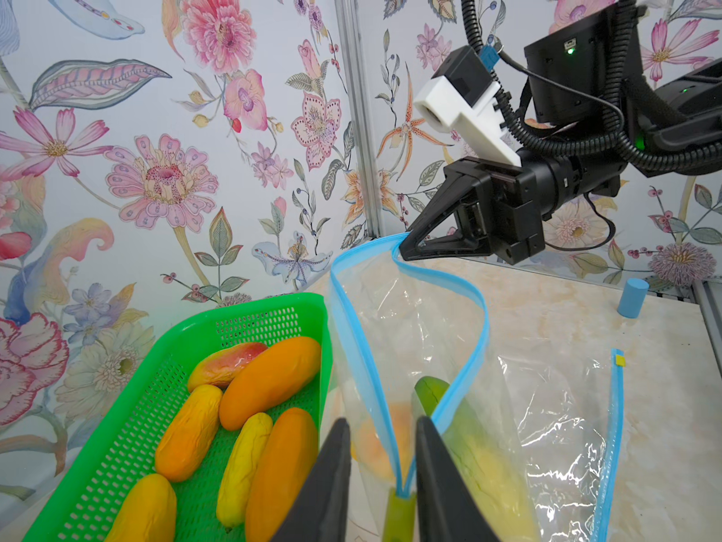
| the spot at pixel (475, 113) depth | 20.6 centimeters |
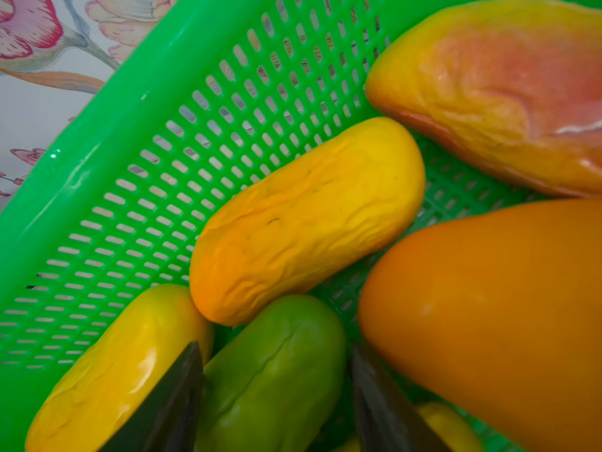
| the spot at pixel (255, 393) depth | 7.4 centimeters |
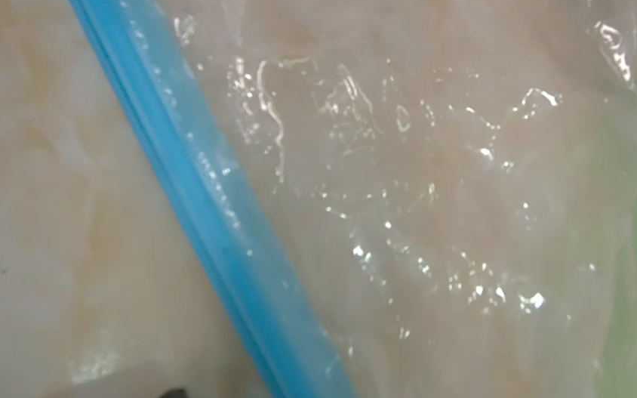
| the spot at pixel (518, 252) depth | 16.6 centimeters |
